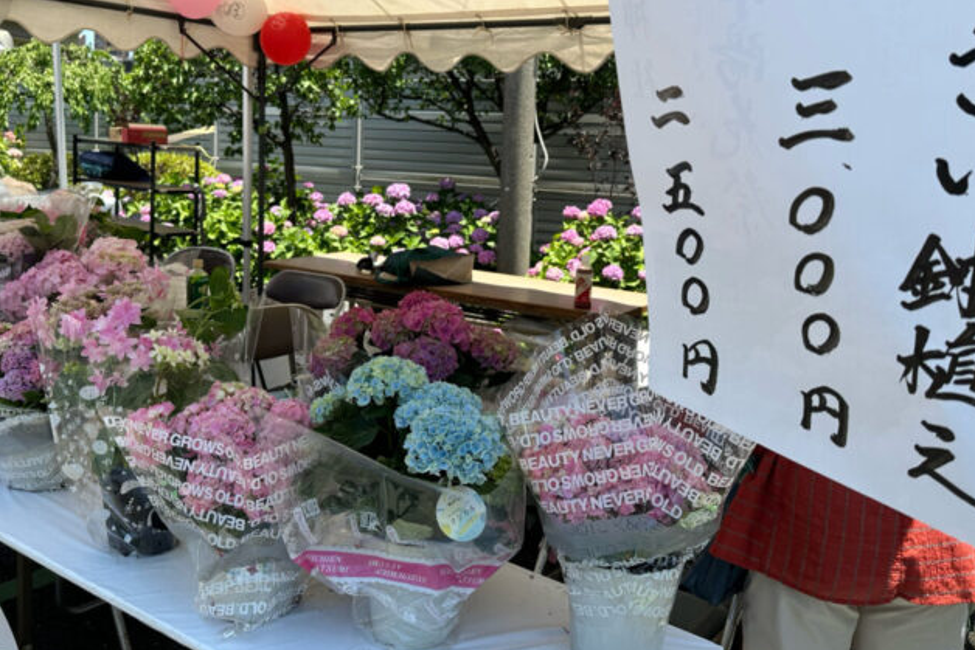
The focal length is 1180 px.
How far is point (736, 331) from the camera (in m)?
1.180
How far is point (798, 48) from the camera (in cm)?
111.6
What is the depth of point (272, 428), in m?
1.382
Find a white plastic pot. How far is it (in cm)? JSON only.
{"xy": [620, 611], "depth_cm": 133.1}
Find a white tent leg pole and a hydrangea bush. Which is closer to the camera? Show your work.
White tent leg pole: at (246, 171), depth ~ 425.9 cm
Hydrangea bush: at (416, 343), depth ~ 164.7 cm
Comparison: 164.7 < 425.9
Closer: hydrangea bush
